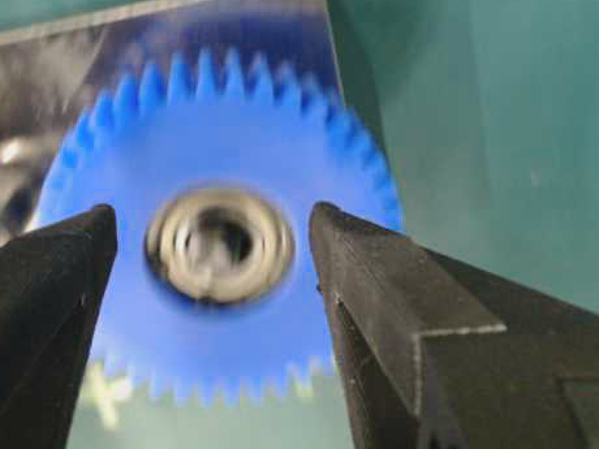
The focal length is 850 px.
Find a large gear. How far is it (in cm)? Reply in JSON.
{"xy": [215, 268], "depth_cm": 20.2}
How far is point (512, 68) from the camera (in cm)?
24.4
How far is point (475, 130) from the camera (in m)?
0.253
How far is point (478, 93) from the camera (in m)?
0.248
